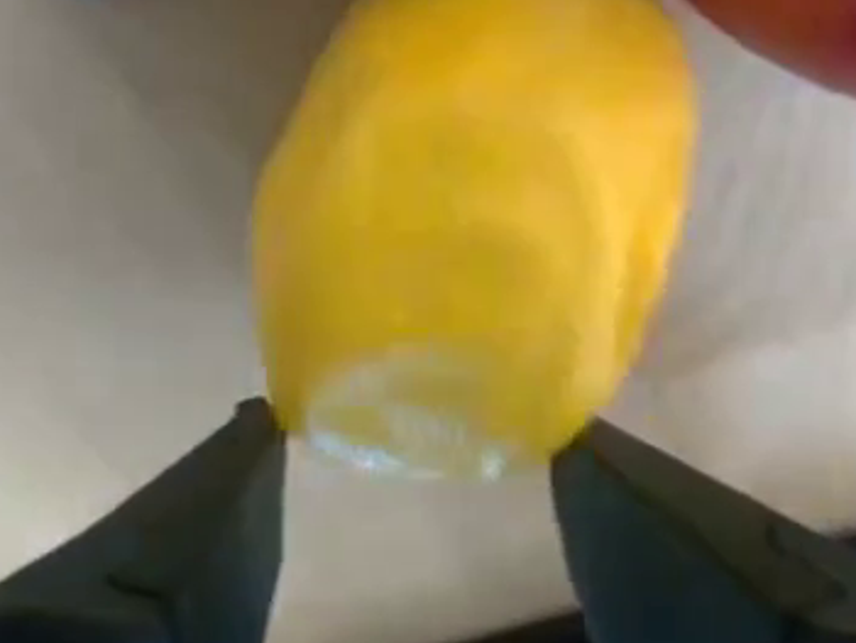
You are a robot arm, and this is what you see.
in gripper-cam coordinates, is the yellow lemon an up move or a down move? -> Camera frame says up.
